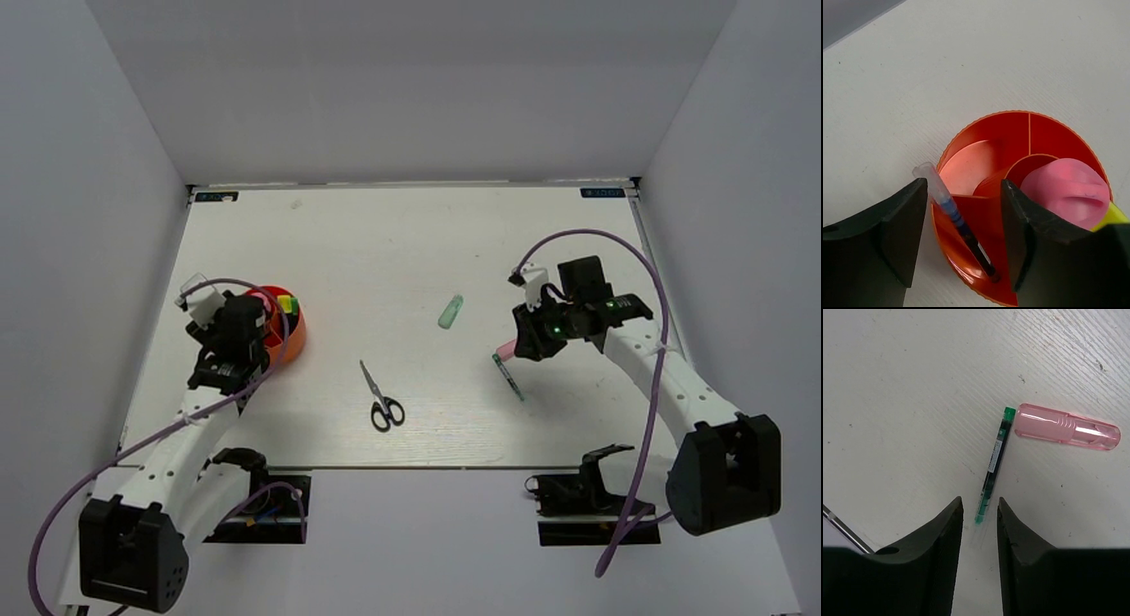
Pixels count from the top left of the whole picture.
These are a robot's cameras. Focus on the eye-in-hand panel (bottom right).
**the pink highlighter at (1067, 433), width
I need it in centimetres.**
2.4 centimetres

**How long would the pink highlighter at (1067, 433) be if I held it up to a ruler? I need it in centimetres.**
8.5 centimetres

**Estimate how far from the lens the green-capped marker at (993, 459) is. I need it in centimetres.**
23.5 centimetres

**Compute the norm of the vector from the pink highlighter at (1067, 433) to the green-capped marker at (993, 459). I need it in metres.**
0.067 metres

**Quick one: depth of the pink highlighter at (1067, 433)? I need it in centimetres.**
21.1 centimetres

